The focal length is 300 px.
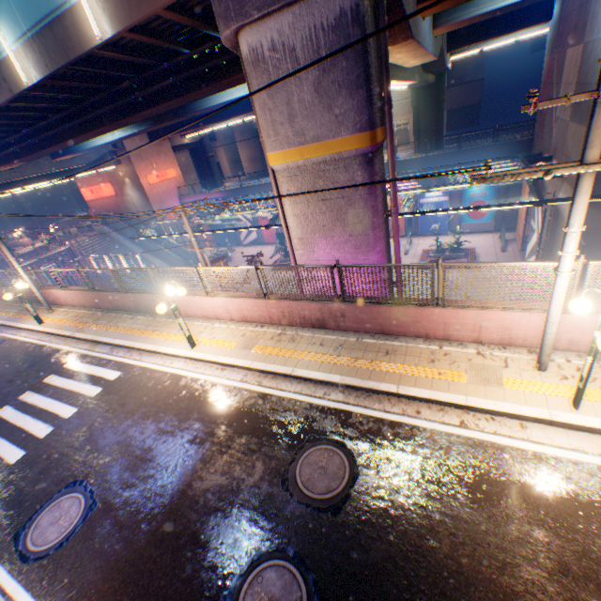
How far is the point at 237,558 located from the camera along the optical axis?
4.94m

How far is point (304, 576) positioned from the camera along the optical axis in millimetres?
4551

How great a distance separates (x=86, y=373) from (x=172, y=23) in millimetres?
12444

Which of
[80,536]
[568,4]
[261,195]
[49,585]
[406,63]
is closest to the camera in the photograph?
[49,585]

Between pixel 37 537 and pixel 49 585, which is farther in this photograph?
pixel 37 537

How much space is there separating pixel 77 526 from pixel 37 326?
12.9 metres

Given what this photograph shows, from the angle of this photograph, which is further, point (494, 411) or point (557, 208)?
point (557, 208)

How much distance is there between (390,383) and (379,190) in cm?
529

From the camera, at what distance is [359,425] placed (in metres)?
6.54

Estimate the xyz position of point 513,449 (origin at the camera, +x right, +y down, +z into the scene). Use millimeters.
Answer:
(3854, 2697, 5445)

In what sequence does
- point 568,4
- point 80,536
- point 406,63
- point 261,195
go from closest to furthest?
1. point 80,536
2. point 406,63
3. point 568,4
4. point 261,195

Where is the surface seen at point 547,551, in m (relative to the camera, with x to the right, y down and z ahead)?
(3.45, 3.51, 4.20)

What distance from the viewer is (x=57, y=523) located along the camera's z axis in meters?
6.12

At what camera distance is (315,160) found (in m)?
8.36

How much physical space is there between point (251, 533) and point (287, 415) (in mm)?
2433

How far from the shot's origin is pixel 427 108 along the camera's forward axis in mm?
31109

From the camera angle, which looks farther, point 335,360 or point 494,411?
point 335,360

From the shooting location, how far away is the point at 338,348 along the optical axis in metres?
8.54

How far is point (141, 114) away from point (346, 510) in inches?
722

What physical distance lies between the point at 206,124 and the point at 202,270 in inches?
1118

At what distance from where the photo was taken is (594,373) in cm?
615

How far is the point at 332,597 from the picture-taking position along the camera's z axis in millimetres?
4277

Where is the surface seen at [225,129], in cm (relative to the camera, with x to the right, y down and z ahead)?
(-1395, -3203, 5616)
